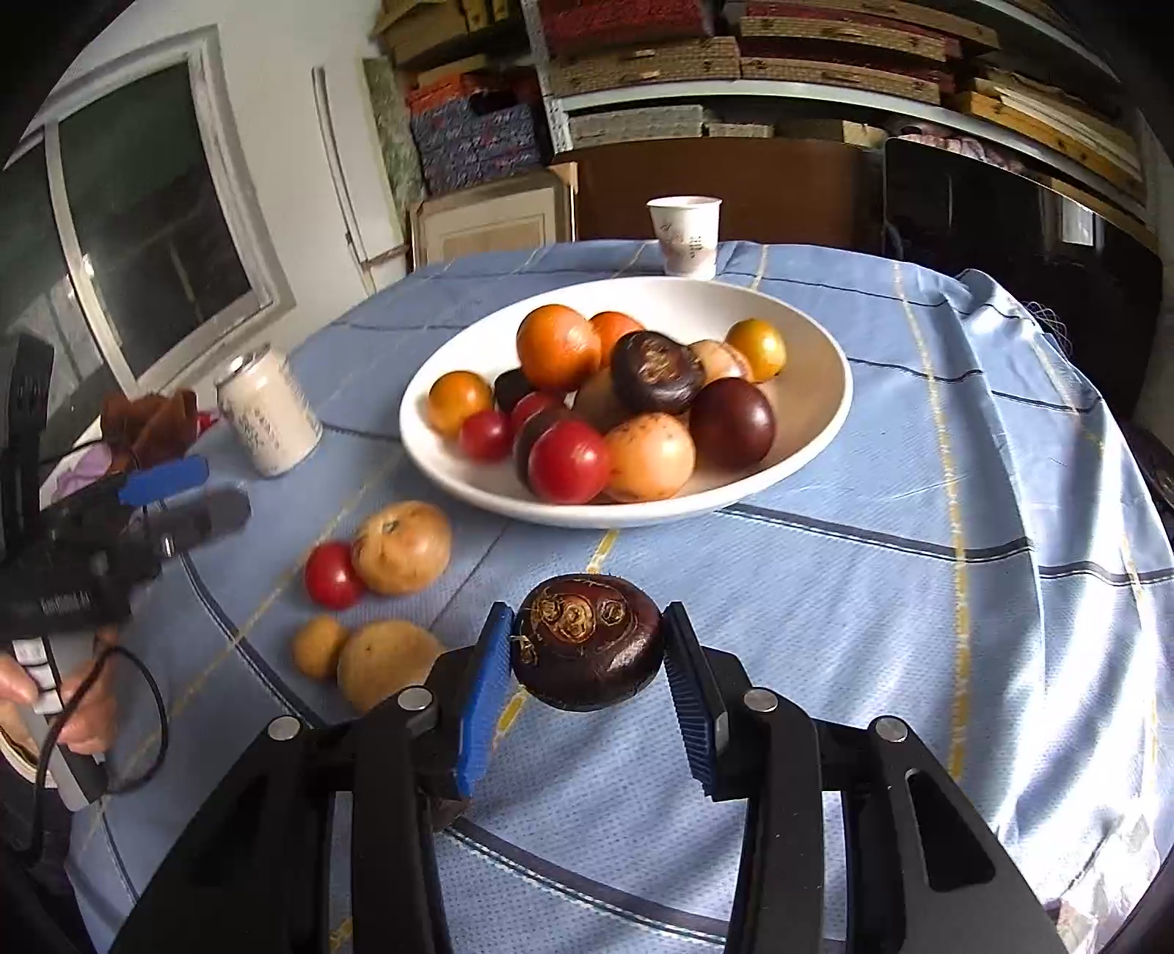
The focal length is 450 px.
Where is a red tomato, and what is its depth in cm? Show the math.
Location: (569, 468)
Edge pixels: (568, 419), (568, 503)
Size in the image = 503 - 419 = 84 px
Physical size: about 3.0 cm
Depth = focal length * physical size / size in the image = 450 * 3.0 / 84 = 16.1 cm
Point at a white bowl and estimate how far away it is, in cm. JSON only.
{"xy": [808, 395], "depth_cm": 22.0}
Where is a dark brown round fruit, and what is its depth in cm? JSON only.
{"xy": [588, 643], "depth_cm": 10.7}
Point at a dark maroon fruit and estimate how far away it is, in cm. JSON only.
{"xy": [658, 372], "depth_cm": 18.4}
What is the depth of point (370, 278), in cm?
132.8
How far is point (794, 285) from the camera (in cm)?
38.1
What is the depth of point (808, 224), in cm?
91.6
